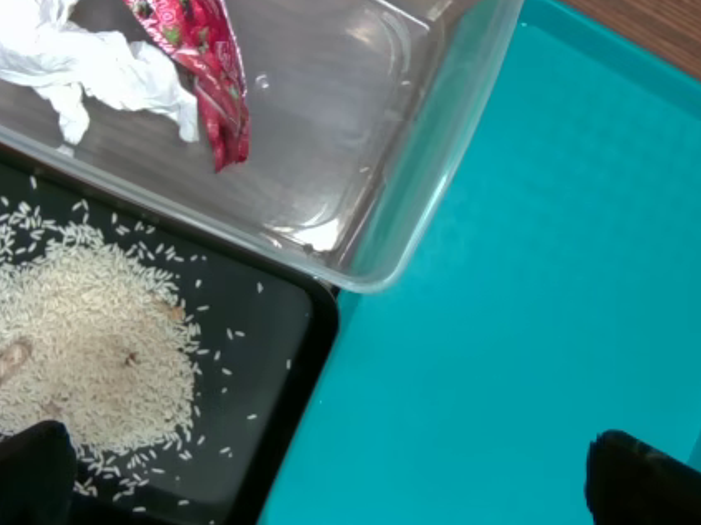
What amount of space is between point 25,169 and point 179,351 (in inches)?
5.39

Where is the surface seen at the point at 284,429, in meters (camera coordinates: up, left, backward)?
(-0.103, 0.041, -0.331)

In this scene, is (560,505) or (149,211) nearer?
(149,211)

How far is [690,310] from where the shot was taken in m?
0.390

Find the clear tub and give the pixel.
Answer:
[431,161]

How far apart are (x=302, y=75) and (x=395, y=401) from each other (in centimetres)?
21.5

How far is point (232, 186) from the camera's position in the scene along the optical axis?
325 millimetres

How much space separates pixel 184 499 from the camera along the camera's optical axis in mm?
330

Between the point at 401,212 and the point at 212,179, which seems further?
the point at 212,179

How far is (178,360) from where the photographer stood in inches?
12.69

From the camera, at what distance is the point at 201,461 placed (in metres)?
0.330

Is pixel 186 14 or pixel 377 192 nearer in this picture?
pixel 186 14

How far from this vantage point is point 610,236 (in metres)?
0.375

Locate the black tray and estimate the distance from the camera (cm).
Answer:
(284,327), 33.6 cm

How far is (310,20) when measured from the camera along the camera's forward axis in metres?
0.329

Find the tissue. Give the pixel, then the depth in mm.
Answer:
[68,53], 268 mm

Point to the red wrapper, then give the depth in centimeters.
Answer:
[198, 45], 28.1 centimeters

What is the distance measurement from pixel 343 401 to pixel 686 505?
0.284 m

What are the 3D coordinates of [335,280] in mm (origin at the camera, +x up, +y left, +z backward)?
(-8, 7, -237)

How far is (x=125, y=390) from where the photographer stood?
31.7 cm

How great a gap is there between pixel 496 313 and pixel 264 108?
7.88 inches
